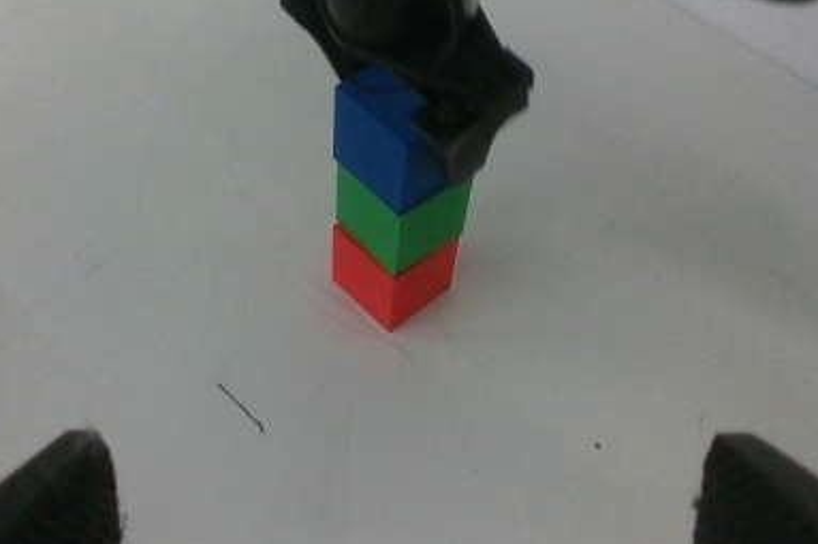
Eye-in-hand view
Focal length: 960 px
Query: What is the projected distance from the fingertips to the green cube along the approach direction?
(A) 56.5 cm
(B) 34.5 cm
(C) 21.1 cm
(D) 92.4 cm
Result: (B)
